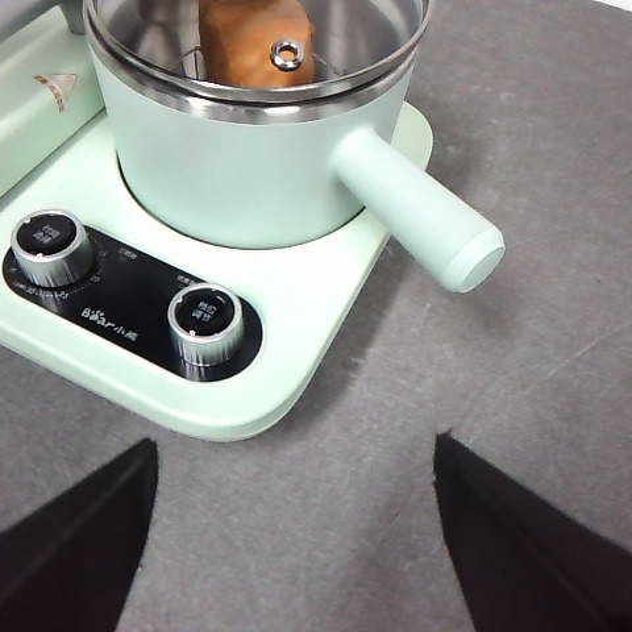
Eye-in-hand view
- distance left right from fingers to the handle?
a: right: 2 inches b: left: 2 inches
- a: right: 2 inches
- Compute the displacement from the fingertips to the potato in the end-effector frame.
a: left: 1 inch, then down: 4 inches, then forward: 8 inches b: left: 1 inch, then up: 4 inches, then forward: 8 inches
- b: left: 1 inch, then up: 4 inches, then forward: 8 inches
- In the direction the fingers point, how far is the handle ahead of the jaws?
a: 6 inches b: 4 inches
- a: 6 inches
